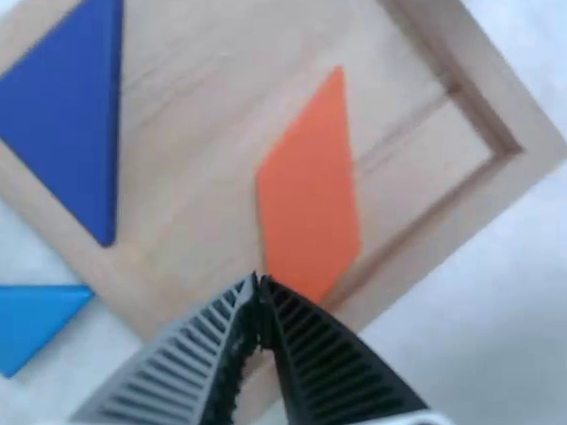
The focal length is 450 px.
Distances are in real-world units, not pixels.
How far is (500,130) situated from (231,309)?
83 mm

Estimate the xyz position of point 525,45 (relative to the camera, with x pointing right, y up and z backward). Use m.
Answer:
(0.064, 0.044, -0.120)

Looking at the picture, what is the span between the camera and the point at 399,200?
0.401ft

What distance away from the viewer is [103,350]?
0.131 meters

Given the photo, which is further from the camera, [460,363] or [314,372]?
[460,363]

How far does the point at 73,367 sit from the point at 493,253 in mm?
124

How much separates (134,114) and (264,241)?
0.049 metres

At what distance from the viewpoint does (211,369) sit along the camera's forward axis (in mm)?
89

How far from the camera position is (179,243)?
0.409 ft

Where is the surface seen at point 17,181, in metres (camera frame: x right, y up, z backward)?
(-0.069, 0.008, -0.117)

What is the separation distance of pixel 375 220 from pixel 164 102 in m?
0.065

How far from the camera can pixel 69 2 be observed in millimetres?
113

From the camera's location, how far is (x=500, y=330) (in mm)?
129

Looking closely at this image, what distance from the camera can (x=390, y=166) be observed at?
4.78 inches

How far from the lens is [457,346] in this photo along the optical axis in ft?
0.425

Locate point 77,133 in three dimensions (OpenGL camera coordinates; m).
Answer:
(-0.052, 0.020, -0.115)

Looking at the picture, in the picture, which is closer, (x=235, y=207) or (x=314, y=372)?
(x=314, y=372)

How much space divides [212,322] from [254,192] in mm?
37

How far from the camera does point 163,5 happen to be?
0.117m

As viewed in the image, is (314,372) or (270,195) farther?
(270,195)

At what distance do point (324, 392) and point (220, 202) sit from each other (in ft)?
0.193
